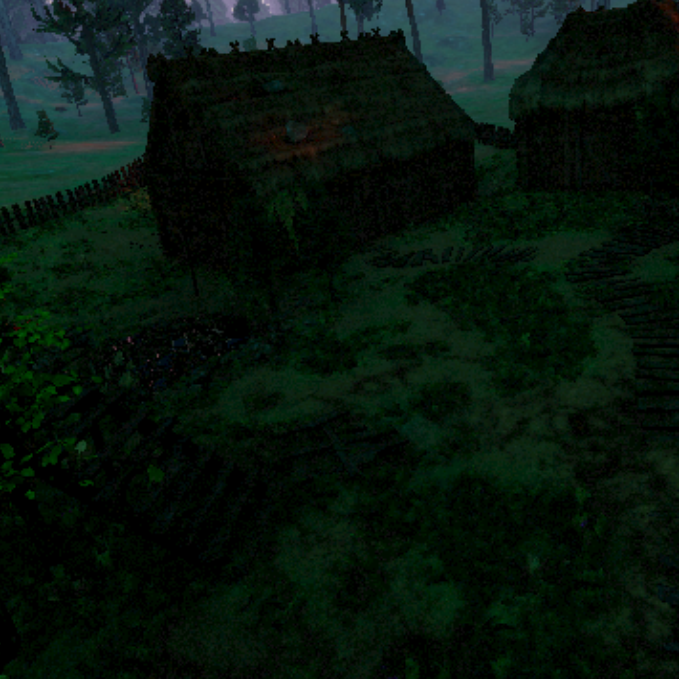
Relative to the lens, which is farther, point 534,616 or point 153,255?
point 153,255

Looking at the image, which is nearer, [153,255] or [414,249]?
[414,249]

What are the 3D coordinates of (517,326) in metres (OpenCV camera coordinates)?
(3.83, -0.29, 12.84)

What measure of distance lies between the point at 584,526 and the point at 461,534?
1.46m

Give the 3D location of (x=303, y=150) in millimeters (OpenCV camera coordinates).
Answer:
(-1273, -6974, 22367)

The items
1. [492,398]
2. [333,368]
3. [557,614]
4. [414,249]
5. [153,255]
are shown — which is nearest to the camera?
[557,614]

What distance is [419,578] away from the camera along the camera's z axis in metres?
7.06

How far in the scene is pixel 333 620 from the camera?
22.6 ft

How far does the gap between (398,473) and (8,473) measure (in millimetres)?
5208

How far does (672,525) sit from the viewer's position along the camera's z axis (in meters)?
7.06

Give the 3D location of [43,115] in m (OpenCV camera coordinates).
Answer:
(-28.18, -21.53, 60.11)

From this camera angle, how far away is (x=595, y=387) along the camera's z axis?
406 inches

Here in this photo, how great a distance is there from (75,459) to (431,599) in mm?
7195

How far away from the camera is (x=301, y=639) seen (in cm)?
676

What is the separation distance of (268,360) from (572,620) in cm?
1015

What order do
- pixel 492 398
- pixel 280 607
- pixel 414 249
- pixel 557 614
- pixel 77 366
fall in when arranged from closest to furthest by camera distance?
pixel 557 614
pixel 280 607
pixel 492 398
pixel 77 366
pixel 414 249

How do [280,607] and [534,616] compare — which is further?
[280,607]

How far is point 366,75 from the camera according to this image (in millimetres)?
26046

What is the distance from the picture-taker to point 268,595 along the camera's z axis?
7.22 m

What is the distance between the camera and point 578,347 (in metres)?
11.5

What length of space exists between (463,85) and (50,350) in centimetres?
6929

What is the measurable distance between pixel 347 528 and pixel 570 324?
7091 millimetres

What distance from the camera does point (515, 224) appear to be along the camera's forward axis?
2162 centimetres
